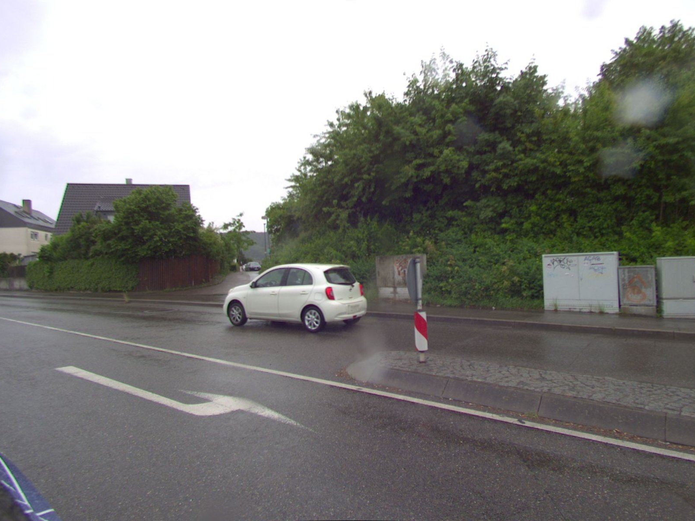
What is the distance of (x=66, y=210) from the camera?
3688cm

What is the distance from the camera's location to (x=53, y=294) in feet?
88.3

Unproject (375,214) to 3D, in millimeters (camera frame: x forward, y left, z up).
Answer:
(19407, -1270, 2005)

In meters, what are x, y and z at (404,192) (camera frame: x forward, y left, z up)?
(18.82, -2.48, 2.88)

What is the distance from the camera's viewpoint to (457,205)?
17.5 metres

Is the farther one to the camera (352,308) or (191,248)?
(191,248)

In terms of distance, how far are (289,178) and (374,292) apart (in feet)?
59.1

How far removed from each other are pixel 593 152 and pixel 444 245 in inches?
224

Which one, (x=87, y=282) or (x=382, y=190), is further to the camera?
(x=87, y=282)

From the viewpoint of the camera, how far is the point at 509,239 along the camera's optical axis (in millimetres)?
14513

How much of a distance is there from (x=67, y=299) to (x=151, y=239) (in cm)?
502

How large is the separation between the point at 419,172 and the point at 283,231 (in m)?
17.4

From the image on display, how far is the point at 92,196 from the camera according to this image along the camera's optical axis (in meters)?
38.7

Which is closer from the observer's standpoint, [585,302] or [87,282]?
[585,302]

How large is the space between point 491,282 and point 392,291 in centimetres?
471

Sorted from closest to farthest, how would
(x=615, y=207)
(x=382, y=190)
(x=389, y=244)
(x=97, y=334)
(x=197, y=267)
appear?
(x=97, y=334) < (x=615, y=207) < (x=389, y=244) < (x=382, y=190) < (x=197, y=267)

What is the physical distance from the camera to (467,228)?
1607 cm

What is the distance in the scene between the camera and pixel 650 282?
10569 millimetres

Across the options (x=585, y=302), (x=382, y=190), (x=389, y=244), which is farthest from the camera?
(x=382, y=190)

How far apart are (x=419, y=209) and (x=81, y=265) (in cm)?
1961

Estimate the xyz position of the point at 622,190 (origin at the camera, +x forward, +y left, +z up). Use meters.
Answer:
(13.42, -8.61, 2.13)

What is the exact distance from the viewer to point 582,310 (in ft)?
37.7

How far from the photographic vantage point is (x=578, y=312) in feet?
37.7
